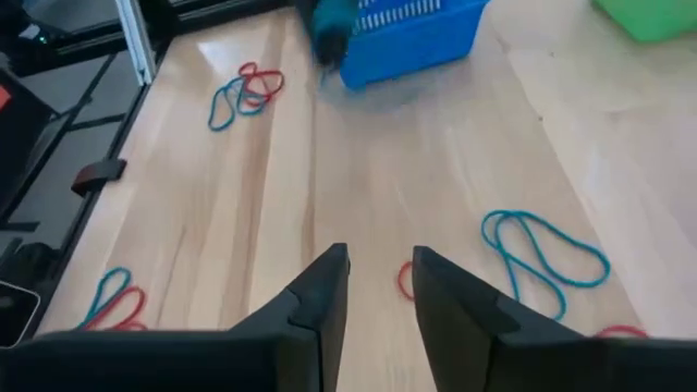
**Question:** What is the fingertip distance to the blue basket at x=412, y=33 in centimetres? Roughly is fine.
**Answer:** I estimate 26 cm.

**Question:** Give the along-axis distance from the fingertip plane to the green basket at x=655, y=20. (in centimetres) Roughly is fine.
**Answer:** 22 cm more.

**Question:** To line the hand up with the green basket at x=655, y=20, how far left or right, and how far up or down in centimetres? Roughly is fine.
**Answer:** You'd go 24 cm to the right and 9 cm up.

